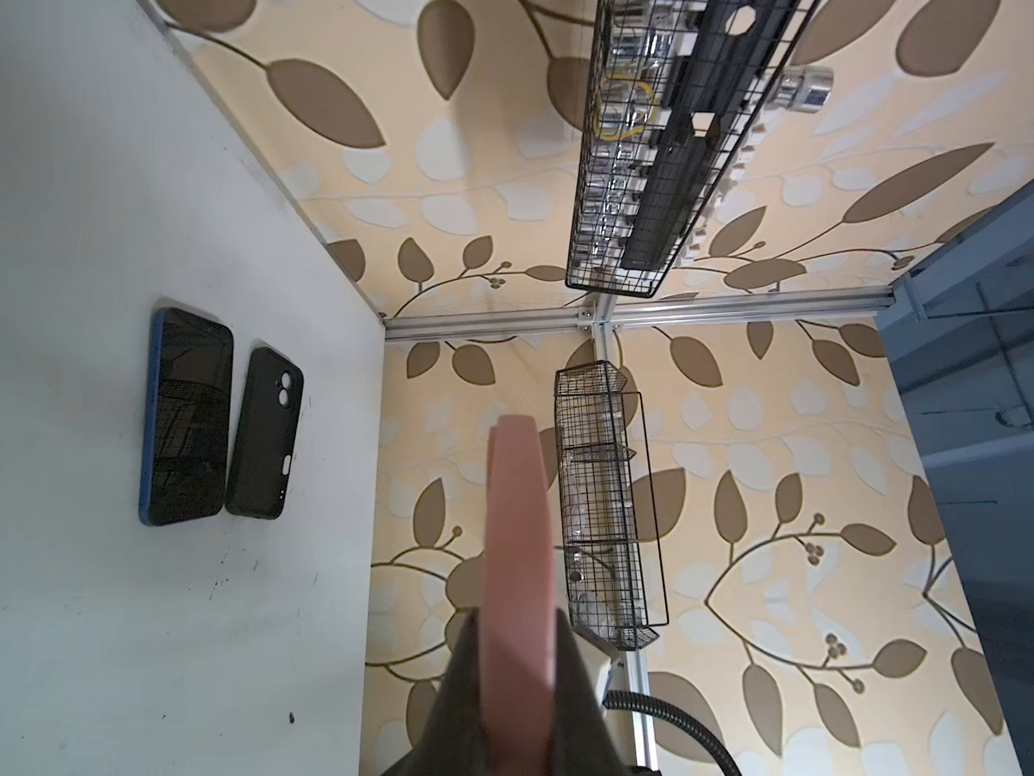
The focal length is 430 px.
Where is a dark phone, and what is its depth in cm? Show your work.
Location: (192, 343)
Edges: (146, 415), (229, 420)
Size in the image = √((229 − 146)² + (420 − 415)²) = 83 px
Physical size ≈ 6.5 cm
Depth = focal length × physical size / size in the image = 430 × 6.5 / 83 = 33.7 cm
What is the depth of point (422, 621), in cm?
71.2
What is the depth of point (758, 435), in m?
0.767
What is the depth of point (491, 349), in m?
0.855
